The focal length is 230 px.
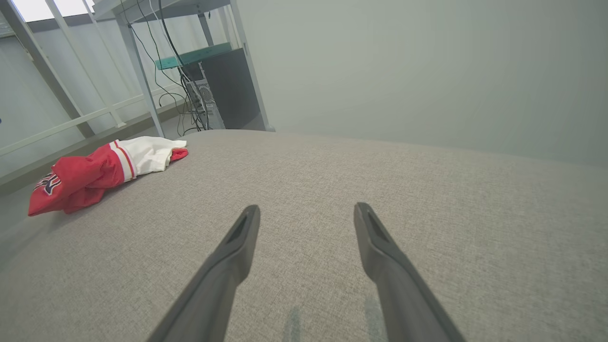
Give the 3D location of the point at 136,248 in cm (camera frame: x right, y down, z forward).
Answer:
(-15.6, 7.5, 21.6)

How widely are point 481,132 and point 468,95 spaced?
0.09 metres

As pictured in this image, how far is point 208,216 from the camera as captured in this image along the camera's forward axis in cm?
23.6

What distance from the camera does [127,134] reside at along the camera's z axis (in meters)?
1.45

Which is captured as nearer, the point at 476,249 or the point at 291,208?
the point at 476,249

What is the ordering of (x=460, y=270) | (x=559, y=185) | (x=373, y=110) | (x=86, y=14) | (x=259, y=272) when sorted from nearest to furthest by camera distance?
1. (x=460, y=270)
2. (x=259, y=272)
3. (x=559, y=185)
4. (x=373, y=110)
5. (x=86, y=14)

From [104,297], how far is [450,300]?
24.6 cm

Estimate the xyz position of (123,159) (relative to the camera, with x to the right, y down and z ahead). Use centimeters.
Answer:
(-25.6, -1.3, 33.0)

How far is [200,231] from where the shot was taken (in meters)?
0.22

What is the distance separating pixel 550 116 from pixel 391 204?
45.1cm

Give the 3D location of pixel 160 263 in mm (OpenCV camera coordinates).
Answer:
(-119, 80, 194)

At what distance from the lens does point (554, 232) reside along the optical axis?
0.511ft

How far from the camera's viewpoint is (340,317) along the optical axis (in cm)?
13.1

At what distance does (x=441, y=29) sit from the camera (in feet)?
1.39

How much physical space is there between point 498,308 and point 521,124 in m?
0.49

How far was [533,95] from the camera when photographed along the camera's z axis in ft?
1.34

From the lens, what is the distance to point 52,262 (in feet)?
0.75

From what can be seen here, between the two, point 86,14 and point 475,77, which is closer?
point 475,77

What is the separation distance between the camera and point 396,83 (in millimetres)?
523

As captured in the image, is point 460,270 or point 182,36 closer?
point 460,270

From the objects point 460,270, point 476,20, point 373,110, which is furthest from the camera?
point 373,110

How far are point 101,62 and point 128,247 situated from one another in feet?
5.45

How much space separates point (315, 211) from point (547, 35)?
19.08 inches
